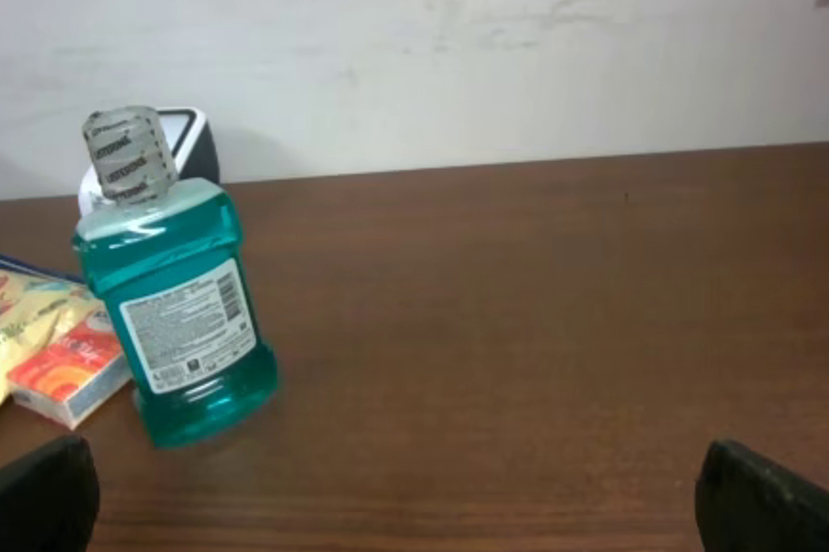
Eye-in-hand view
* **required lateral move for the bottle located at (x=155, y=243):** Left.
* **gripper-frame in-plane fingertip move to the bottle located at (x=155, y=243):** Left by 4.3 inches, down by 1.8 inches.
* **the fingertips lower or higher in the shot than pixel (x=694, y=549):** Higher.
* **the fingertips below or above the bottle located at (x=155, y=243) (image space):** Below.
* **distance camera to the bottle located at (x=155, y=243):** 11.0 inches.
